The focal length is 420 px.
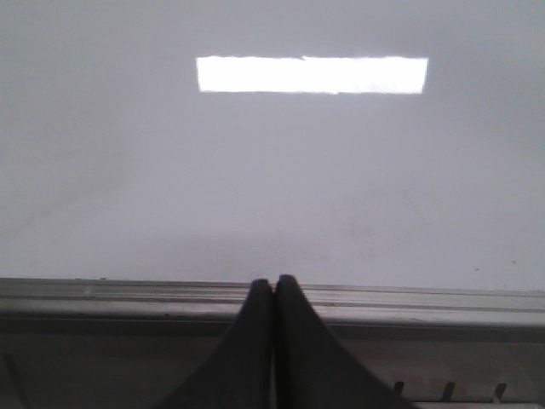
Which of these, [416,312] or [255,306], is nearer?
[255,306]

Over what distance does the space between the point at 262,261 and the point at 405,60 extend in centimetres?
15.0

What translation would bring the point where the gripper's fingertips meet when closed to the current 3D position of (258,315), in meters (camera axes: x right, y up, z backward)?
(-0.004, 0.006, 0.026)

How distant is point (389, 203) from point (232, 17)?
0.494 ft

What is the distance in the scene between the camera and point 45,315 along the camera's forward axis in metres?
0.227

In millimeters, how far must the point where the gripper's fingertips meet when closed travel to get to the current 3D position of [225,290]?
119

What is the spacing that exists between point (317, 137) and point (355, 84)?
4.1 centimetres

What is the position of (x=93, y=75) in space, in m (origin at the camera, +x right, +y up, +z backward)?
(-0.111, 0.073, -0.255)

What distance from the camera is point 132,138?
248 millimetres

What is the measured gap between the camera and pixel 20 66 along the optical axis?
0.255 meters

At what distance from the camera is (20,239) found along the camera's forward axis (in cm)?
23.7

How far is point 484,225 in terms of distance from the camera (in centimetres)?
24.0

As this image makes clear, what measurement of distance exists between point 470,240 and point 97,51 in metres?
0.248

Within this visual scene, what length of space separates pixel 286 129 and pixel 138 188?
0.307 ft

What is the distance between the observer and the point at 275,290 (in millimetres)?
106

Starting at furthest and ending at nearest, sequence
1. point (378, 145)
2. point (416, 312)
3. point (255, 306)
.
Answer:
point (378, 145), point (416, 312), point (255, 306)

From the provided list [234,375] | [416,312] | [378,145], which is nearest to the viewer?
[234,375]

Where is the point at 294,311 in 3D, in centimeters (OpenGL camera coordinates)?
(0.4, -2.6, -9.3)

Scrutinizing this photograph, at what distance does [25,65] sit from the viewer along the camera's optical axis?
0.256 m

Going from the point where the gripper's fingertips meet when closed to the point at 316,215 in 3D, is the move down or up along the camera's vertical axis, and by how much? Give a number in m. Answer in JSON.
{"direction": "up", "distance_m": 0.020}

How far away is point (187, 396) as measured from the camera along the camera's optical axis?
0.064m

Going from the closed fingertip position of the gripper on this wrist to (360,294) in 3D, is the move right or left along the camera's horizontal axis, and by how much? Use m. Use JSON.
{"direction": "right", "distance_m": 0.046}

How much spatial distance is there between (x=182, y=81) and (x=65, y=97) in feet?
0.231

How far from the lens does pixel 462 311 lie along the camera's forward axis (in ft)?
0.747

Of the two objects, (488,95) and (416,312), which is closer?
(416,312)

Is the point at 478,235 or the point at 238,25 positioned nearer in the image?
the point at 478,235

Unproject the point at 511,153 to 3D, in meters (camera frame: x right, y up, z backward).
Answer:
(0.139, 0.025, -0.248)
